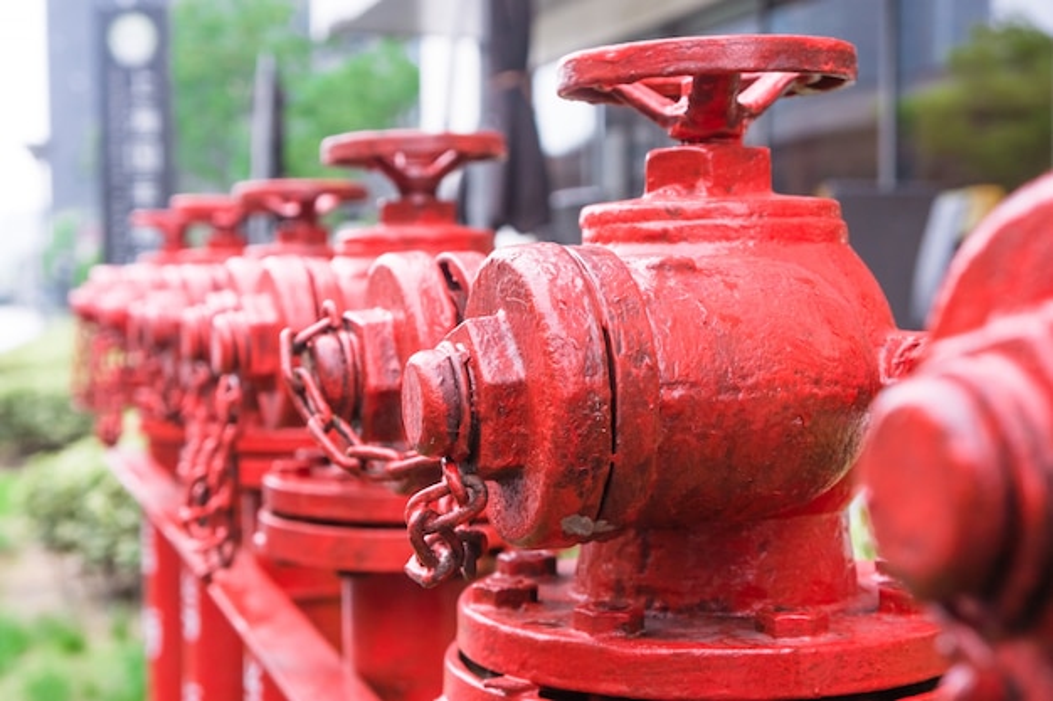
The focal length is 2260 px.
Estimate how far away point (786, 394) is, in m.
1.166
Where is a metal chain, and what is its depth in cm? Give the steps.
Pixel: (216, 479)
Edge pixels: (209, 572), (226, 375)
Apparent size = sqrt((226 - 209)^2 + (572 - 375)^2) = 198 px
Physical size ≈ 14.6 cm
Distance from the camera = focal length * physical size / apparent size = 2260 * 14.6 / 198 = 166.6 cm
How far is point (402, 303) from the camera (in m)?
1.378
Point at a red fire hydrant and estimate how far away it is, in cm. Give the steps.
Pixel: (222, 390)
Edge pixels: (206, 555), (293, 182)
Apparent size = sqrt((293 - 206)^2 + (555 - 182)^2) = 383 px
Physical size ≈ 29.8 cm
Distance from the camera = focal length * physical size / apparent size = 2260 * 29.8 / 383 = 175.8 cm
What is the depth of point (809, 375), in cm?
117.1
